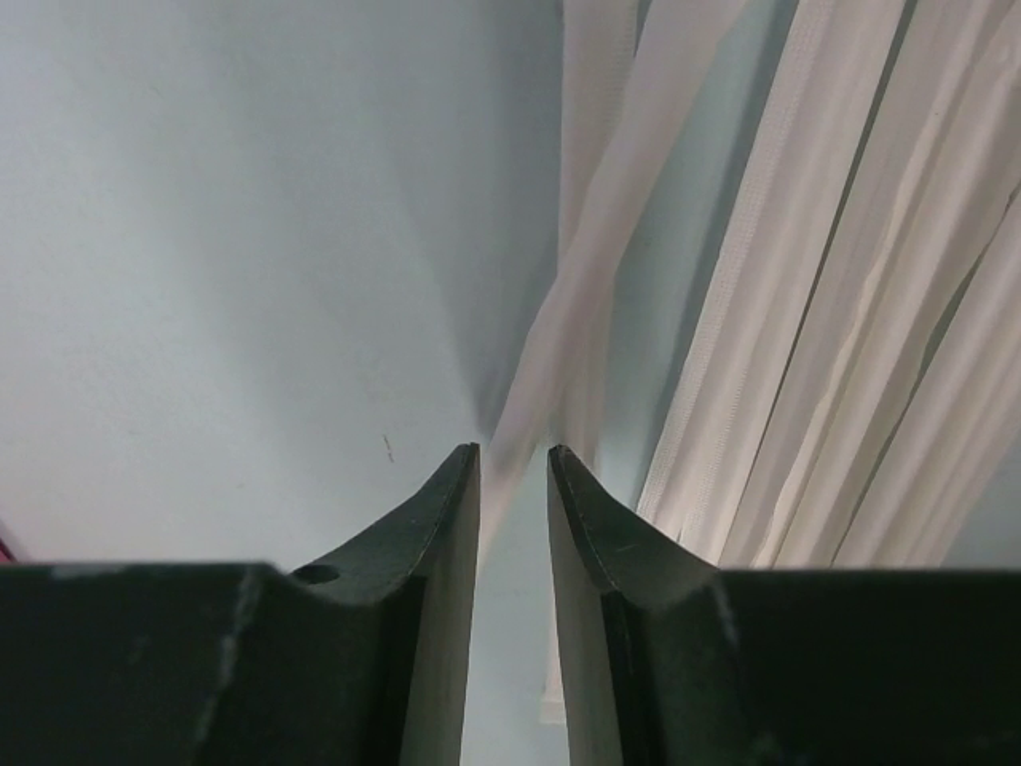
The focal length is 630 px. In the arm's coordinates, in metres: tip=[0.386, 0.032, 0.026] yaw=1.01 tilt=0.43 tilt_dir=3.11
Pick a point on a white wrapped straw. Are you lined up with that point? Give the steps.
White wrapped straw: pixel (619, 192)
Spot straight below the gripper: (521, 431)
Gap right in the picture ≈ 0.020 m
Gap up in the picture ≈ 0.060 m
Picture right, in the arm's axes = (cos(yaw), sin(yaw)) = (cos(1.01), sin(1.01)) = (0.532, 0.847)
Picture up, in the arm's axes = (-sin(yaw), cos(yaw)) = (-0.847, 0.532)
Move = gap right × picture right + gap up × picture up = 0.020 × (0.532, 0.847) + 0.060 × (-0.847, 0.532) = (-0.040, 0.049) m
Goal = tip + move = (0.386, 0.032) + (-0.040, 0.049) = (0.346, 0.081) m
Distance to move = √((-0.040)² + 0.049²) = 0.063 m
Lined up (within 0.02 m)? 0.063 ≥ 0.02, so no
